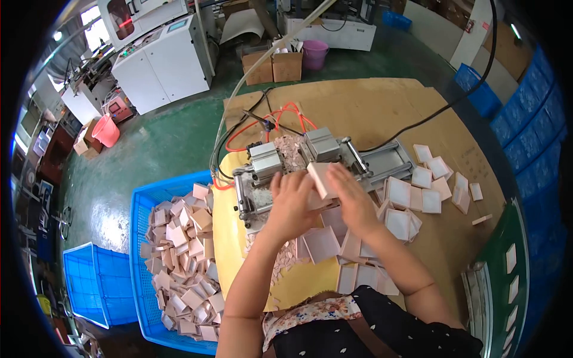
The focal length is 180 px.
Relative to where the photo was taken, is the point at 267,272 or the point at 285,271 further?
the point at 285,271

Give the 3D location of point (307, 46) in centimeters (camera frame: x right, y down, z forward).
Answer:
(16.4, -148.6, 160.1)

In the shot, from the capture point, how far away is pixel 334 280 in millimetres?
420

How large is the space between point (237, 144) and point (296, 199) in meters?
0.37

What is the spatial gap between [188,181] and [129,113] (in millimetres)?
2066

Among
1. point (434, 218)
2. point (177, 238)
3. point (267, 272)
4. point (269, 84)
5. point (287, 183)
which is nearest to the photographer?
point (267, 272)

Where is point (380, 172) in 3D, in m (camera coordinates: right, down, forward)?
(0.278, -0.030, 0.533)

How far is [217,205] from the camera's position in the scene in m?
0.67

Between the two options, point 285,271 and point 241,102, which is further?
point 241,102

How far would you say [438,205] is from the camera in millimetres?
468

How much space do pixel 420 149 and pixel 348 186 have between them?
1.624 ft

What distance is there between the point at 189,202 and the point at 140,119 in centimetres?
175.8

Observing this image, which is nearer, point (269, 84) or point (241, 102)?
point (241, 102)

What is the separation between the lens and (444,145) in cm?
61.3

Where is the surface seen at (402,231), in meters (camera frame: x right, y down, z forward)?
(0.302, 0.136, 0.429)

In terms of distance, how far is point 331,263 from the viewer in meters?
0.44

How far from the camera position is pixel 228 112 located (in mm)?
654

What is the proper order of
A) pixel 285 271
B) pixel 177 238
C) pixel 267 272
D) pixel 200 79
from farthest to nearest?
pixel 200 79, pixel 177 238, pixel 285 271, pixel 267 272

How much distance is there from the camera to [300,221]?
324 mm

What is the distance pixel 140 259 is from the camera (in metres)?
0.60

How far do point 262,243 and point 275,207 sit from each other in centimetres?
7.5

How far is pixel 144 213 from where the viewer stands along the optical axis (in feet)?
2.44

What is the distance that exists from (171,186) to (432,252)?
3.663ft
